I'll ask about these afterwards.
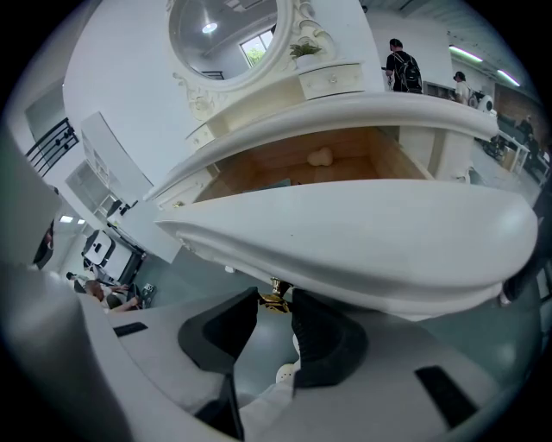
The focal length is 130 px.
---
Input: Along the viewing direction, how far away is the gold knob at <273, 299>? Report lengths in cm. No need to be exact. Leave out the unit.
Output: 9
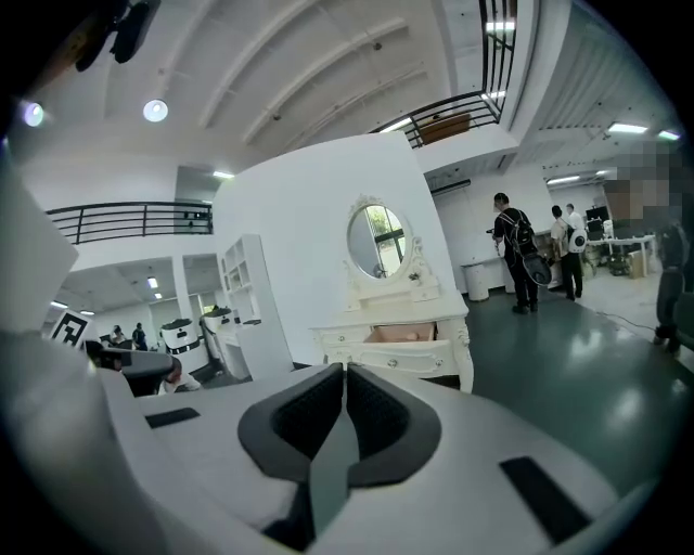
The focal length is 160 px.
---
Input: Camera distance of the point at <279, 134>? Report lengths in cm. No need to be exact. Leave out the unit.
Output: 398
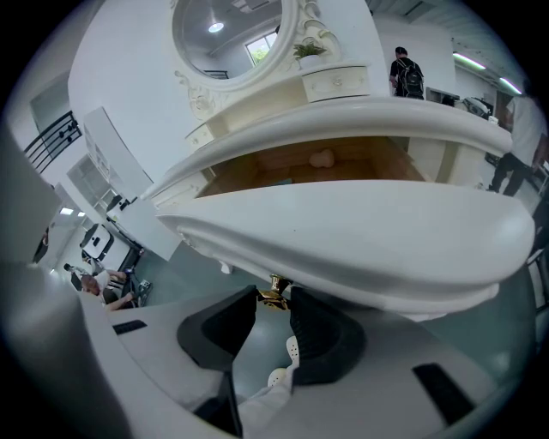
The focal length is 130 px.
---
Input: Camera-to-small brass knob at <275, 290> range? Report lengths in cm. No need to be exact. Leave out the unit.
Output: 10
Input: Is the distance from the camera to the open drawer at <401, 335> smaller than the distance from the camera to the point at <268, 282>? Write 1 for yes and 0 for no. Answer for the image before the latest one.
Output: 1
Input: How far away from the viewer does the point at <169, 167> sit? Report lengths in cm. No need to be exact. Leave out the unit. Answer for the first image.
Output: 80
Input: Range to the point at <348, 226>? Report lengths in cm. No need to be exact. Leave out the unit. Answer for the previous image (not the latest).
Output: 129
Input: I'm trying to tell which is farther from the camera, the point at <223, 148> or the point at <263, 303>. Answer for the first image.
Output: point at <223, 148>
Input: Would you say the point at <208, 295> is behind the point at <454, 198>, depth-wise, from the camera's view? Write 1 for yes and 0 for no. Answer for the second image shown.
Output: 1
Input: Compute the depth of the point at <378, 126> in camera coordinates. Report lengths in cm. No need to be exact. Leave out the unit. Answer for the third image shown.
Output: 7
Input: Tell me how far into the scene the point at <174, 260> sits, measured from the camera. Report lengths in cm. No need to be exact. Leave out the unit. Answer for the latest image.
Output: 124
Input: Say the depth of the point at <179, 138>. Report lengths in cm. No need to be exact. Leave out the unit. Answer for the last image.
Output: 59
